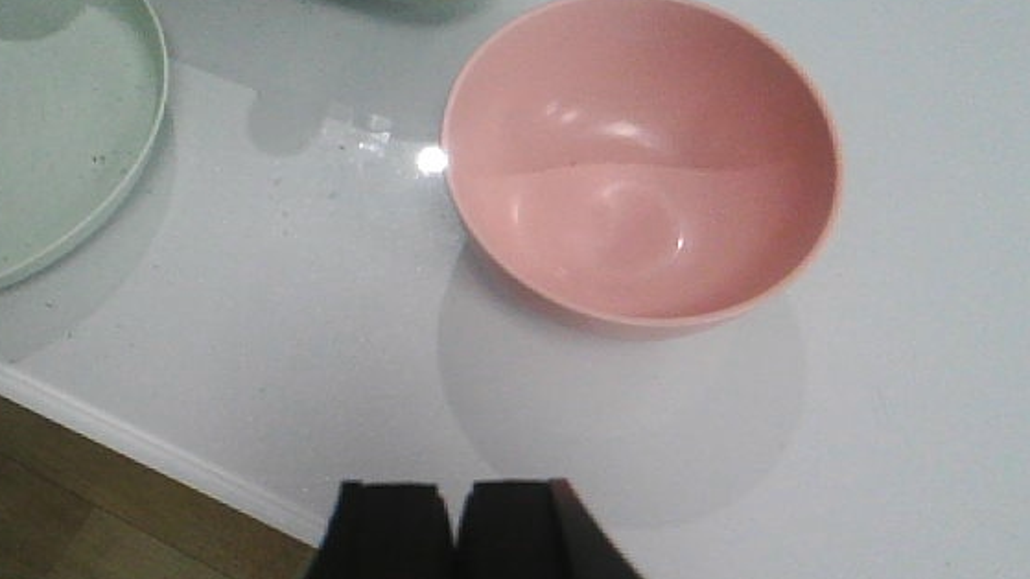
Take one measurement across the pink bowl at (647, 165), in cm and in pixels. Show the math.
Real span ≈ 13.3 cm
Edges: (445, 120), (837, 198)
Apparent span = sqrt((837 - 445)^2 + (198 - 120)^2) = 400 px
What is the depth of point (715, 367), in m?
0.338
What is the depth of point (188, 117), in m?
0.378
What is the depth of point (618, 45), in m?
0.345
